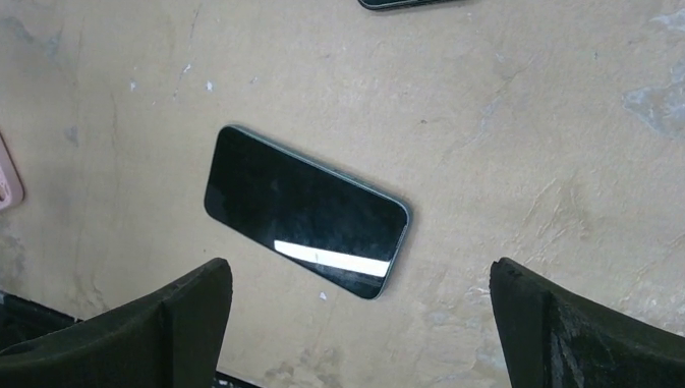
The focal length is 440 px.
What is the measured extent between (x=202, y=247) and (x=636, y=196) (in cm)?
29.2

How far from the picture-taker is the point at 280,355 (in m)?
0.337

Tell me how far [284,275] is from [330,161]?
0.093 metres

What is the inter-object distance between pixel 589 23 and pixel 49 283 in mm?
495

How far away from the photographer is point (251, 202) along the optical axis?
309 millimetres

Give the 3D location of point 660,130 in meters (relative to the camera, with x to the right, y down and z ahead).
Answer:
(0.156, -0.031, 0.209)

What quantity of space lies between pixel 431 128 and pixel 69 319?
1.310 feet

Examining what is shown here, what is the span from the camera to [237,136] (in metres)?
0.305

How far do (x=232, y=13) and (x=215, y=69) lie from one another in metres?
0.038

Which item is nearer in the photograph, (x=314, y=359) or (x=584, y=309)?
(x=584, y=309)

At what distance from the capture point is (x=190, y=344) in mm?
114

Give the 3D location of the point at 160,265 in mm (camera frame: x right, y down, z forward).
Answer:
(-150, 59, 369)

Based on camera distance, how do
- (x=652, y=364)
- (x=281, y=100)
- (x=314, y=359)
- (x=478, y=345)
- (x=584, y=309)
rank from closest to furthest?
(x=652, y=364)
(x=584, y=309)
(x=478, y=345)
(x=281, y=100)
(x=314, y=359)

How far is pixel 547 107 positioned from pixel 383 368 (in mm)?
198

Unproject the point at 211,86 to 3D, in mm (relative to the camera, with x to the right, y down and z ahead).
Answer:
(-89, -73, 312)

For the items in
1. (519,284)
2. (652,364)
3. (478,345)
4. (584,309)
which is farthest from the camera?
(478,345)

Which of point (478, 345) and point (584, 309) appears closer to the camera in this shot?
point (584, 309)

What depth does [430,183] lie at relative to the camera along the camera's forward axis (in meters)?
0.262

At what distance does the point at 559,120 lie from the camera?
227mm

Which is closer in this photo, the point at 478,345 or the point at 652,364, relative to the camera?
the point at 652,364

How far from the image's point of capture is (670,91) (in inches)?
8.03

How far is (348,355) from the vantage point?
12.24 inches

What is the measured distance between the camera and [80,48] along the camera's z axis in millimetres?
355
